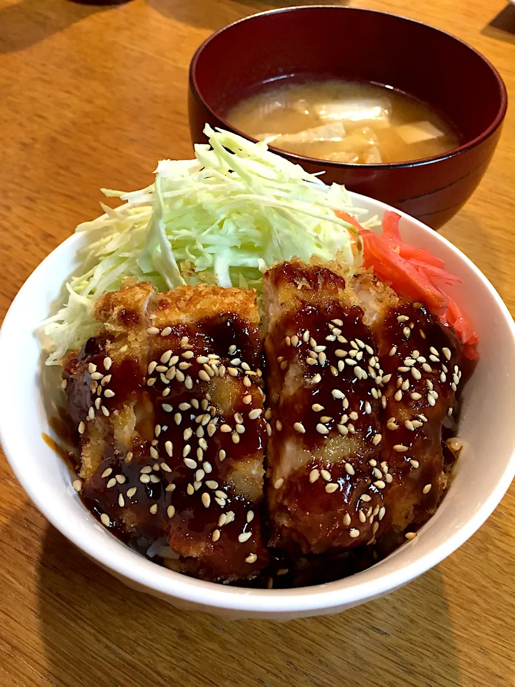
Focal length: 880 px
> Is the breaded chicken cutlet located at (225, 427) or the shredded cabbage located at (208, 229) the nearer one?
the breaded chicken cutlet
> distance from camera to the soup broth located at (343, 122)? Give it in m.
around 0.384m
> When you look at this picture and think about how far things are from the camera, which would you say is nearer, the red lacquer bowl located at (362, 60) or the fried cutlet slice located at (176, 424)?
the fried cutlet slice
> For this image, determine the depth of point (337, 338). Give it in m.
around 0.247m
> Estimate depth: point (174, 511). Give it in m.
around 0.236m
